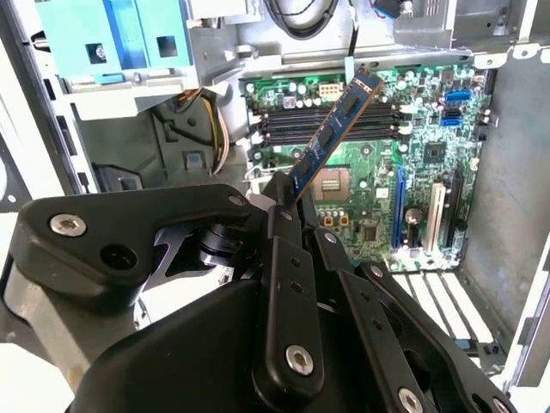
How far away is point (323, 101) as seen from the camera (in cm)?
34.0

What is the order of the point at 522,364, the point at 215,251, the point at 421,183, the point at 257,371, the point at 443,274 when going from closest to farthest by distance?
the point at 257,371 < the point at 215,251 < the point at 522,364 < the point at 421,183 < the point at 443,274

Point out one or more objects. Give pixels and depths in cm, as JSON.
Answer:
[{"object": "ram", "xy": [334, 137], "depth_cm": 13.7}]

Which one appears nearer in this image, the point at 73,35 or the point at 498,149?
the point at 73,35

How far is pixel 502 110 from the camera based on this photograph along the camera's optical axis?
1.047ft

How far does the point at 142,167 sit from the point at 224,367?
306 mm

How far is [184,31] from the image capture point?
7.39 inches

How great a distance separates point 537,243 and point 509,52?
0.172m

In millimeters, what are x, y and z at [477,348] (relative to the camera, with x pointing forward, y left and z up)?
(315, -190, -134)

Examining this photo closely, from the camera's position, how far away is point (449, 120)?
0.338 metres

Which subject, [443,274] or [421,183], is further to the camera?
[443,274]

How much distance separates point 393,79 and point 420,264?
23.0cm

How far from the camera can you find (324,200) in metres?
0.395

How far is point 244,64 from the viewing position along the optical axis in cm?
32.8

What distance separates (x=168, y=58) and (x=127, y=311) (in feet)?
0.541

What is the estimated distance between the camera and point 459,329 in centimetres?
34.7

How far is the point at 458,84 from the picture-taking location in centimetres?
32.8

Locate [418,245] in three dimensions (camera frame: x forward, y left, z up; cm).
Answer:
(40.7, -17.3, -4.8)
